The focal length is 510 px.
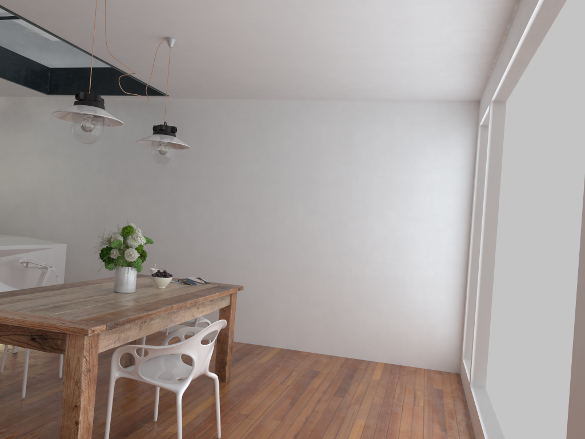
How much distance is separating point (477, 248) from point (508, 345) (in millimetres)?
1776

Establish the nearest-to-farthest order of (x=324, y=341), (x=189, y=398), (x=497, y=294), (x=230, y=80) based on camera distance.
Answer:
(x=189, y=398), (x=230, y=80), (x=324, y=341), (x=497, y=294)

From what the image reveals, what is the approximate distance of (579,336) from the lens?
4.12 ft

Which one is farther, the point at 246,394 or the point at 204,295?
the point at 246,394

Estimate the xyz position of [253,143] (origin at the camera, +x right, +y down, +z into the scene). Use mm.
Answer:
(-397, -780, 5220)

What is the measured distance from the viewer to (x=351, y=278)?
4.92 m

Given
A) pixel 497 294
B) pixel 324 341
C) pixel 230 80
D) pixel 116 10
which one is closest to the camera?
pixel 116 10

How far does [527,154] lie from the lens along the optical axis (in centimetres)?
589

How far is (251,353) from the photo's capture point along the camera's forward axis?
4793 millimetres

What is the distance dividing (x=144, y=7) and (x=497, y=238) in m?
4.68

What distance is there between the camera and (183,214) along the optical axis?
17.7 feet

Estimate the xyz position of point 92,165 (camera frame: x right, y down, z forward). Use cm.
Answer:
(-226, -61, 571)

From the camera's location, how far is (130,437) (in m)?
2.81

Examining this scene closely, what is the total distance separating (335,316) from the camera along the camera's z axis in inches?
195

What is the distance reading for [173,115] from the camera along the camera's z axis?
5466 mm

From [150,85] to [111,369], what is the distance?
3.19m

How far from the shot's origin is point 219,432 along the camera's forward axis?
2.87 metres

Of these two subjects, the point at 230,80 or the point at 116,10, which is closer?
the point at 116,10

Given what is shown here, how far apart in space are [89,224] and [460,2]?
4522mm

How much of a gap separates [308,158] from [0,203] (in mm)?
3771

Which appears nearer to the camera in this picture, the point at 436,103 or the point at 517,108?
the point at 436,103

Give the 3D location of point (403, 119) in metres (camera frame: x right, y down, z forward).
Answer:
(1.06, -0.96, 4.84)

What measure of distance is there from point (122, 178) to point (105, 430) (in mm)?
3475
